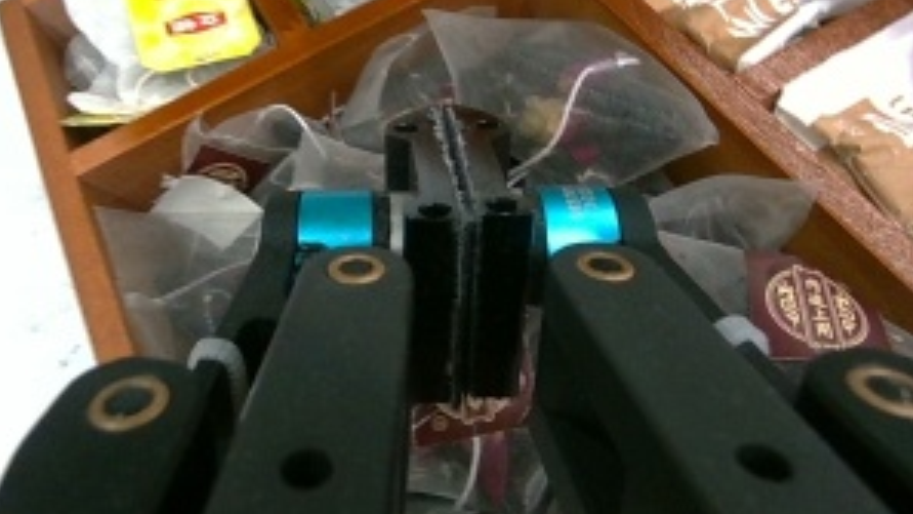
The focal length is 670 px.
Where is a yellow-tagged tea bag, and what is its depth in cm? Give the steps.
Location: (195, 26)
Endpoints: (135, 26), (246, 4)
Apparent size = sqrt((246 - 135)**2 + (26 - 4)**2) = 113 px
Real size ~ 2.7 cm
Distance = focal length * real size / apparent size = 670 * 2.7 / 113 = 16.0 cm
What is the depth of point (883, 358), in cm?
6.5
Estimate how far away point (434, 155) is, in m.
0.104
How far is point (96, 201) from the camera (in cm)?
14.3
